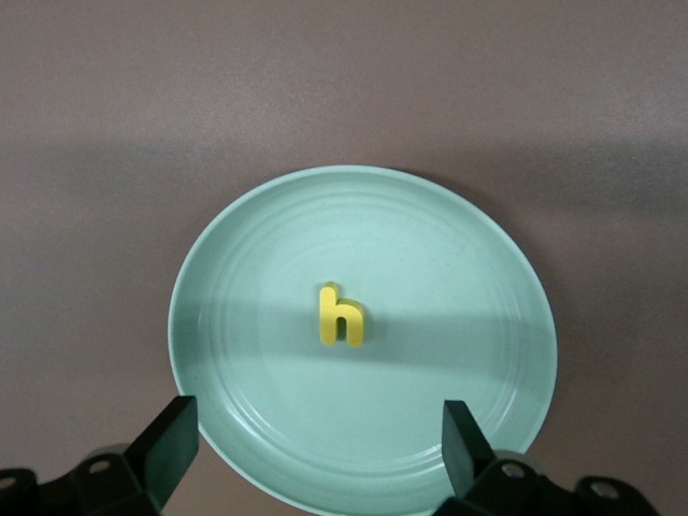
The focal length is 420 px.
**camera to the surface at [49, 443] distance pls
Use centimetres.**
29.7 cm

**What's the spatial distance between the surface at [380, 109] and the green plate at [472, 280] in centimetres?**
9.8 cm

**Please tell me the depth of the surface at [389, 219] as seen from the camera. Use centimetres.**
21.2 cm

